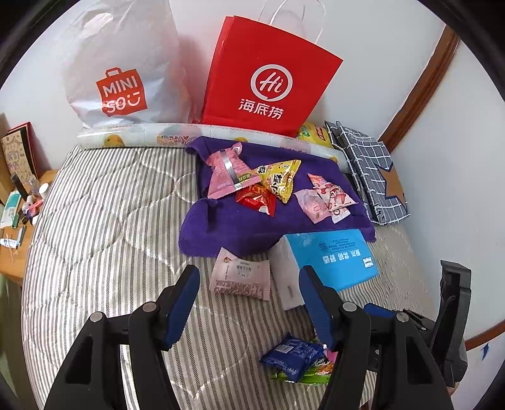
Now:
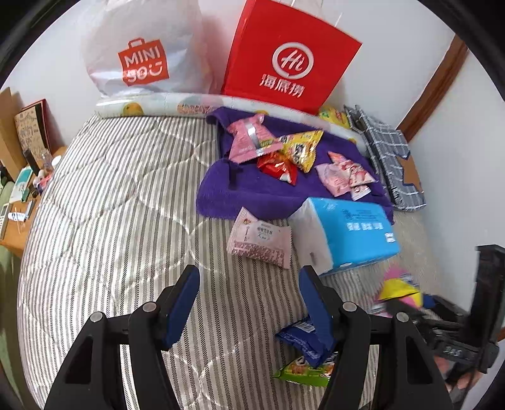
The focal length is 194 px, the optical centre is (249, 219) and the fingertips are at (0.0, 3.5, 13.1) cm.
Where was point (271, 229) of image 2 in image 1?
[250, 266]
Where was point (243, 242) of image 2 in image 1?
[224, 280]
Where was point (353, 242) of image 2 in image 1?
[330, 273]
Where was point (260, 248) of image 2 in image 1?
[240, 285]
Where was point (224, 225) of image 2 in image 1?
[206, 263]
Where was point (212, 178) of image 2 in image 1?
[192, 221]
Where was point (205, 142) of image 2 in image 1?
[185, 175]
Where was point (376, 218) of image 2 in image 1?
[354, 245]
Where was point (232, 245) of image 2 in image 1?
[214, 283]
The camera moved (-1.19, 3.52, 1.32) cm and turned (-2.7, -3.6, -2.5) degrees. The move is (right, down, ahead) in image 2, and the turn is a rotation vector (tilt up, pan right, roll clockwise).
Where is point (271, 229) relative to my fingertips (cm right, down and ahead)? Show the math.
In image 1: (250, 266)
Lens distortion: small
Corrected for the turn = (250, 266) rotated by (2.7, 3.6, 2.5) degrees = (260, 257)
Disparity in y = 257 - 229 = 28 px
Pixels from centre = 257 - 219 = 38 px
Depth = (focal length × move down - pixels from centre × move ahead) / disparity = (194 × 3.52 - 38 × 1.32) / 28 = (682.88 - 50.16) / 28 = 632.72 / 28 = 22.6 cm
Right of the camera = (x - centre x) × depth / focal length = (271 - 249) × 22.6 / 194 = 2.6 cm
Down from the camera = (y - centre y) × depth / focal length = (229 - 219) × 22.6 / 194 = 1.2 cm
Offset = (right, down, depth) - fingertips = (2.6, 1.2, 22.6) - (0.0, 3.5, 13.1) = (2.6, -2.3, 9.5) cm
Is that point where the fingertips would close? no
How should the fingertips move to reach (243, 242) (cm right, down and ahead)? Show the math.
In image 1: (224, 280)
Lens distortion: too large to triangulate
Estimated depth ≈ 20.7 cm
Right of the camera = (x - centre x) × depth / focal length = (243 - 249) × 20.7 / 194 = -0.6 cm
Down from the camera = (y - centre y) × depth / focal length = (242 - 219) × 20.7 / 194 = 2.5 cm
Offset = (right, down, depth) - fingertips = (-0.6, 2.5, 20.7) - (0.0, 3.5, 13.1) = (-0.6, -1.0, 7.6) cm
Is that point where the fingertips would close? no
